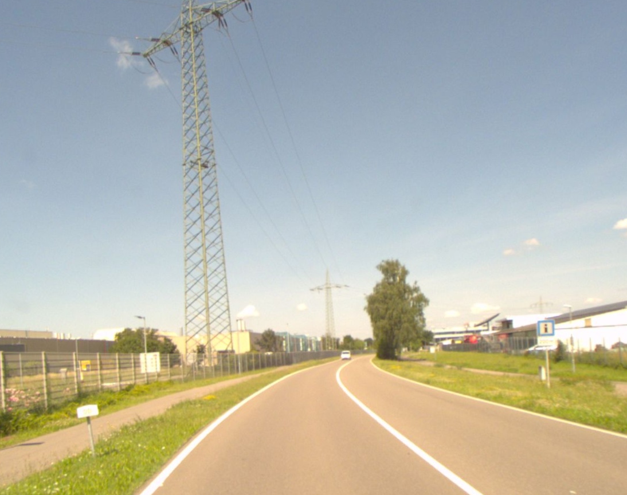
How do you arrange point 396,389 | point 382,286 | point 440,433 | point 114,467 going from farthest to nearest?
point 382,286 > point 396,389 > point 440,433 > point 114,467

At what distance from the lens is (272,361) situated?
6473cm

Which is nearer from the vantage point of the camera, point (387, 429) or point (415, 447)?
point (415, 447)

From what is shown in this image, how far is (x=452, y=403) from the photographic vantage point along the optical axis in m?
15.3

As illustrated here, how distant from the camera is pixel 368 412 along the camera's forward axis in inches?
528

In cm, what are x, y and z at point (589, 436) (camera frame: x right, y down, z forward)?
(495, 338, 925)

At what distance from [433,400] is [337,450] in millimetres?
8765

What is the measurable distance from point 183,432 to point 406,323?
67.5 m

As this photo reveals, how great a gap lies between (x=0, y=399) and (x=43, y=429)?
1299mm

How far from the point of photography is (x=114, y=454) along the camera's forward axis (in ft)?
25.9

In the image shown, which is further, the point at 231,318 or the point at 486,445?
the point at 231,318

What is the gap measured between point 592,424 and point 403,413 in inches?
176

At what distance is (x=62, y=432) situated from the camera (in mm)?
12498

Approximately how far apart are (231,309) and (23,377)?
45.6 meters

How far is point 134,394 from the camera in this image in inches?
870

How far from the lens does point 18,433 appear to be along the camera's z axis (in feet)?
39.5

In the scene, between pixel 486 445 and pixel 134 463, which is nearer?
pixel 134 463

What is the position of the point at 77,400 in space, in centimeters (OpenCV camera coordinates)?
(-822, 519, 1687)

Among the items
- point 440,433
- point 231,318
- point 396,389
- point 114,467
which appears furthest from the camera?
point 231,318

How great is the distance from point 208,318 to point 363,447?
5379 cm

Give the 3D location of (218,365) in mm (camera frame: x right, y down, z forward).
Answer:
(-8087, 9720, 42311)

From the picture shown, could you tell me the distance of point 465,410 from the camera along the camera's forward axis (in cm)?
1348

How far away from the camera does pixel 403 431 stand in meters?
10.2
